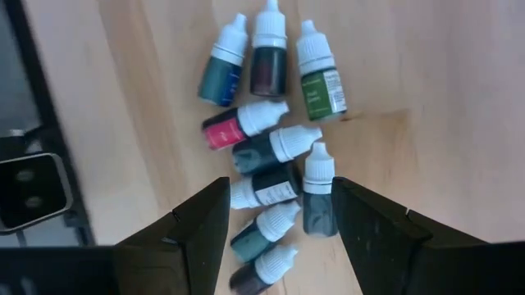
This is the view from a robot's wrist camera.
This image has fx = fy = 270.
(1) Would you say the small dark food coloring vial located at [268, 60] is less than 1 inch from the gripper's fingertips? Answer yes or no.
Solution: no
